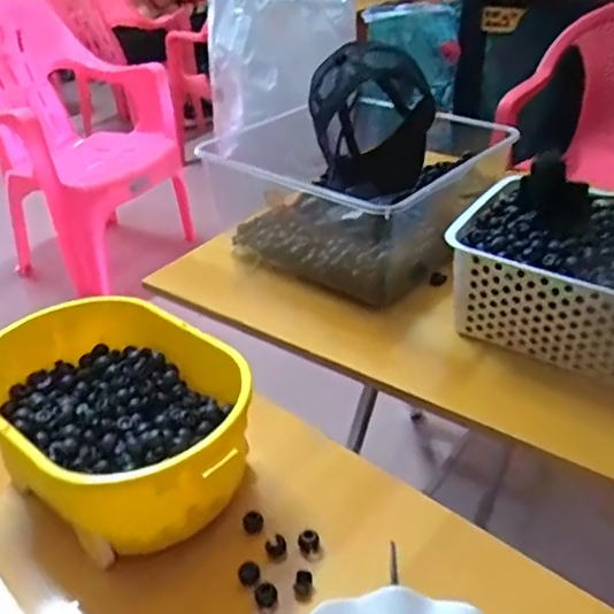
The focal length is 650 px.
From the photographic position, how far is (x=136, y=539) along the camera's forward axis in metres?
0.45

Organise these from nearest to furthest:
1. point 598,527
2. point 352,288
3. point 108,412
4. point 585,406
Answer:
point 108,412
point 585,406
point 352,288
point 598,527

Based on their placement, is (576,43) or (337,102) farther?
(576,43)

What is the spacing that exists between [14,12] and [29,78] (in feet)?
0.59

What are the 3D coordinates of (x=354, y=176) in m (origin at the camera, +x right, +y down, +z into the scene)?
(0.064, -0.174, 0.872)

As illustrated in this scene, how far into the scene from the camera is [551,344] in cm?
64.8

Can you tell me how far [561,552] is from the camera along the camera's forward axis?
1300 mm

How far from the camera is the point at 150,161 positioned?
1.84 metres

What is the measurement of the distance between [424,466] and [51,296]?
1209 mm

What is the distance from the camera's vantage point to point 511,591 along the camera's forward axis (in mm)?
486

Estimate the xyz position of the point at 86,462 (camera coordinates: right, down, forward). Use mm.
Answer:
(-166, 118, 494)

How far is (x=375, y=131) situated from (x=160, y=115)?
46.77 inches

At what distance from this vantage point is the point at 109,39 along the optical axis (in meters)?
2.53

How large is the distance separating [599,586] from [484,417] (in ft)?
3.02

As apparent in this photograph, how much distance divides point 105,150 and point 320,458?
4.755ft

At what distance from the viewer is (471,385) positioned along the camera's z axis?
0.63 metres

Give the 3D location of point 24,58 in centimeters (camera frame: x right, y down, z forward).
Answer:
(-77.8, -68.6, 180.1)

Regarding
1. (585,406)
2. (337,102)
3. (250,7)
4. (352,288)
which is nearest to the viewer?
(585,406)

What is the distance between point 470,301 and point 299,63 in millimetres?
1071

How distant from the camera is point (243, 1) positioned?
1548 millimetres

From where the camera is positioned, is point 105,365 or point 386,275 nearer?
point 105,365

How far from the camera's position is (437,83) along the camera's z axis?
173.6 centimetres

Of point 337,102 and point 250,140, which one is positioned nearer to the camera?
point 337,102
